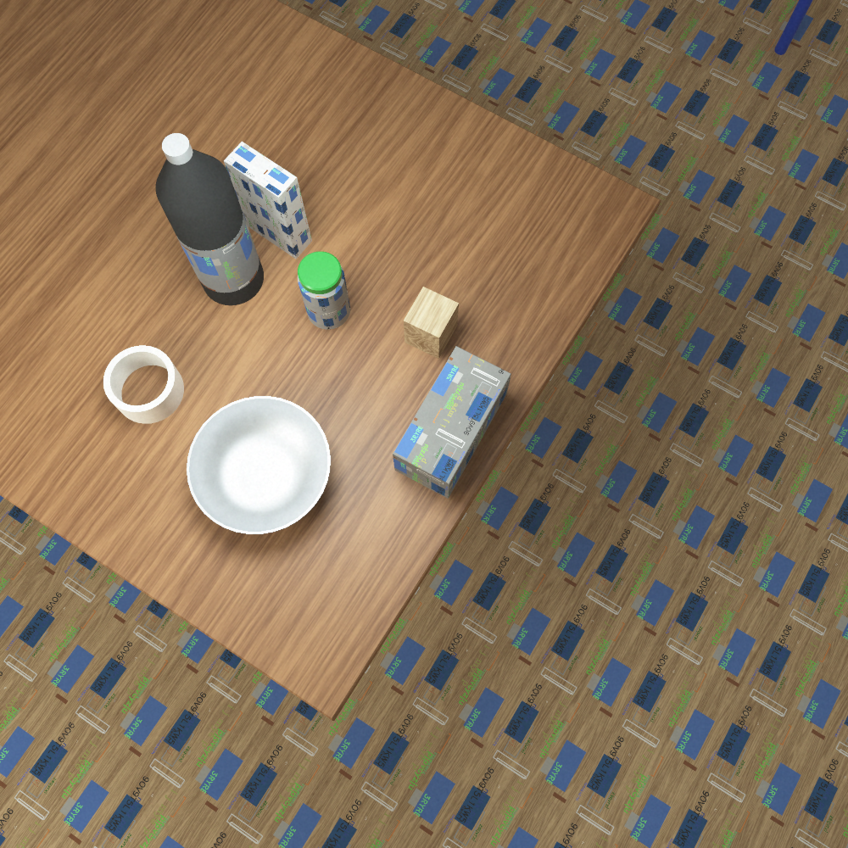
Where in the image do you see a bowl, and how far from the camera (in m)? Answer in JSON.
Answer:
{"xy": [258, 465], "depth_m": 1.215}

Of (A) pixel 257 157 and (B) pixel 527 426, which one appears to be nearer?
(A) pixel 257 157

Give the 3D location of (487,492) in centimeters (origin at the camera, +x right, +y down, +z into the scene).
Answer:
(13.0, 14.1, 190.4)

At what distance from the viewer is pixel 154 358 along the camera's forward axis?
48.67 inches

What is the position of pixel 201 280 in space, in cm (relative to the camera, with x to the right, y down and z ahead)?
(-30.0, -19.4, 124.4)

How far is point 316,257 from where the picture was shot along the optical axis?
46.46 inches

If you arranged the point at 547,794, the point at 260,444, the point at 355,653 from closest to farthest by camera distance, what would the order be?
the point at 355,653 → the point at 260,444 → the point at 547,794

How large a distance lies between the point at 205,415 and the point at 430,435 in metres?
0.32

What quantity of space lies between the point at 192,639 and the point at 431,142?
3.472 ft

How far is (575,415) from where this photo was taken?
195.5 cm

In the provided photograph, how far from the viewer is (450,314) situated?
3.966ft

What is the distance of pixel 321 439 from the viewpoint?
46.69 inches

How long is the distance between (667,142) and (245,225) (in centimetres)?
134.0

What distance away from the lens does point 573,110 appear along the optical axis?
2199 millimetres

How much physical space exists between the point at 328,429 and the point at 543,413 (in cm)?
81.8

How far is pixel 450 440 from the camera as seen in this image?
114.8 centimetres

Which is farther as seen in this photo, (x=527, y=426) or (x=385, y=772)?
(x=527, y=426)

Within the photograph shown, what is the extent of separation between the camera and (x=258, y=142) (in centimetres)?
137.8
